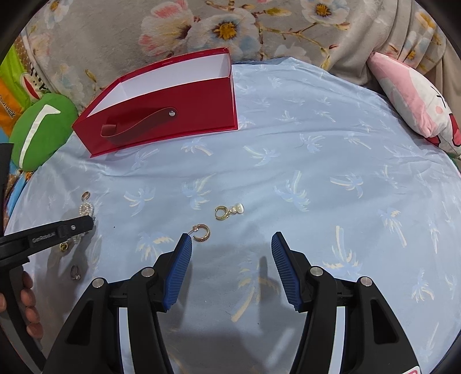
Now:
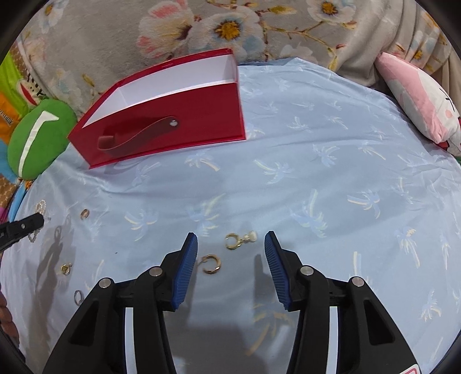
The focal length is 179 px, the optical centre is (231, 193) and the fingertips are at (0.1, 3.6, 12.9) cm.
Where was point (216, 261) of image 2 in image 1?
[206, 230]
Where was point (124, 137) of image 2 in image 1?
[125, 126]
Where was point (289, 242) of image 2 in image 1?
[273, 214]
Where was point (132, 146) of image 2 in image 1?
[132, 134]
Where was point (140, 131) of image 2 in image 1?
[141, 120]
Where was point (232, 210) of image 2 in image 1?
[221, 187]
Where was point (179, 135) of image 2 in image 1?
[176, 125]
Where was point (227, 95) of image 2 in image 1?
[222, 89]
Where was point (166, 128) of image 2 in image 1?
[165, 118]
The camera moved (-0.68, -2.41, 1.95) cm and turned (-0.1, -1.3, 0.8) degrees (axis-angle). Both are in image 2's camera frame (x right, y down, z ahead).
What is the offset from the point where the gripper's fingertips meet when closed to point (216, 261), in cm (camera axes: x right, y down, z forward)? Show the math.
In image 1: (206, 230)
Lens distortion: too large to triangulate
Estimated depth ≈ 14.8 cm
Right of the camera ≈ -1.3 cm
Down from the camera ≈ 6.0 cm
From the fingertips = (right, down, depth) - fingertips = (-1.3, 6.0, 14.8) - (0.1, 3.6, 12.9) = (-1.4, 2.4, 1.9) cm
If I closed now, would that point be between the fingertips? no
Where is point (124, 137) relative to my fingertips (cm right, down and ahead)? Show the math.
In image 1: (125, 126)
Lens distortion: too large to triangulate
Estimated depth ≈ 24.0 cm
Right of the camera ≈ -17.2 cm
Down from the camera ≈ -8.9 cm
From the fingertips = (right, down, depth) - fingertips = (-17.2, -8.9, 24.0) - (0.1, 3.6, 12.9) = (-17.3, -12.5, 11.1) cm
If I closed now, would that point be between the fingertips? no
